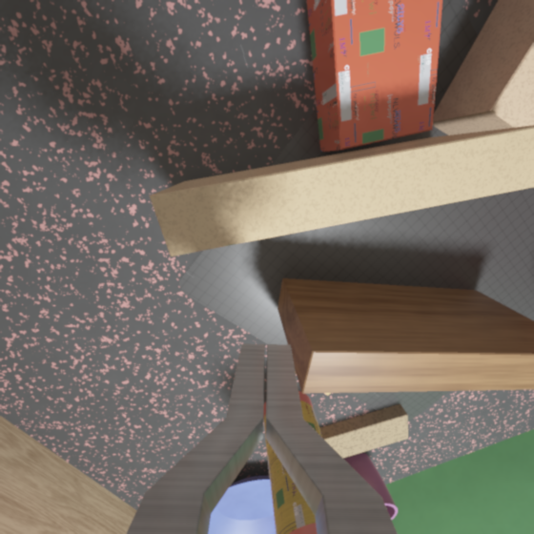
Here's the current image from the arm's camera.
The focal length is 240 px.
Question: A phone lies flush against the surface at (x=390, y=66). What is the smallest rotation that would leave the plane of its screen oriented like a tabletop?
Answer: around 0 deg

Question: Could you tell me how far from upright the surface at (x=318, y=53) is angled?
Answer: around 0 deg

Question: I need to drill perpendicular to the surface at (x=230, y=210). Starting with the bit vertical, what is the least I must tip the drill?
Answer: around 0 deg

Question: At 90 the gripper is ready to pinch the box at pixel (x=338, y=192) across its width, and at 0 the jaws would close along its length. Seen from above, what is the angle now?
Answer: around 10 deg

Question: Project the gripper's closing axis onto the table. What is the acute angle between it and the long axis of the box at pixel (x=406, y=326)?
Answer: around 6 deg

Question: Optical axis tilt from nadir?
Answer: around 24 deg

